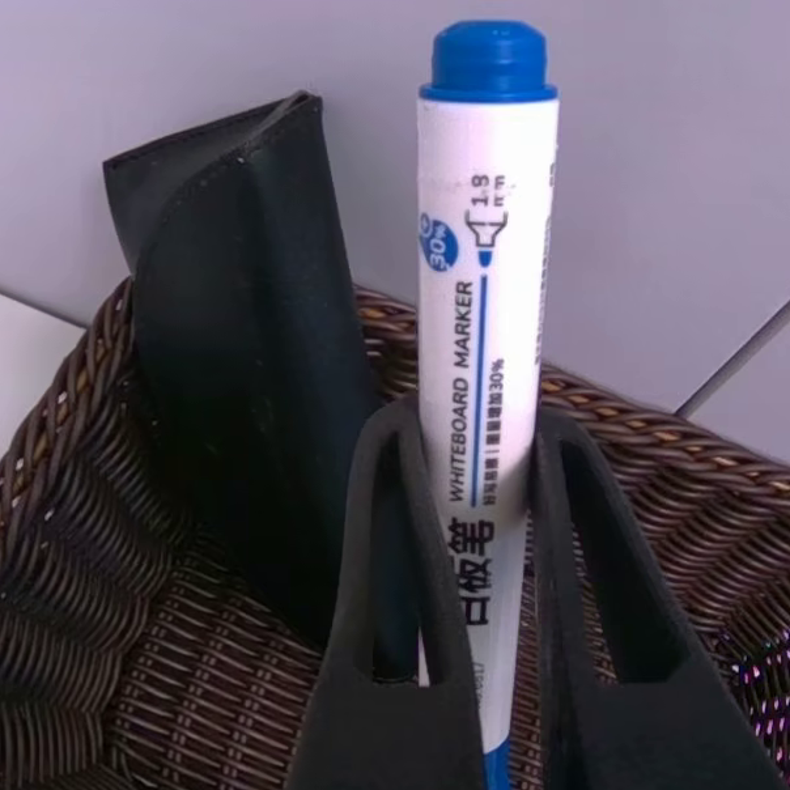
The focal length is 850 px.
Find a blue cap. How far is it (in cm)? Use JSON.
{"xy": [488, 51], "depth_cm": 9.0}
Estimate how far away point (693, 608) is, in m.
0.353
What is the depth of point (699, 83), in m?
0.186
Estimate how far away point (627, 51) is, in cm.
18.5
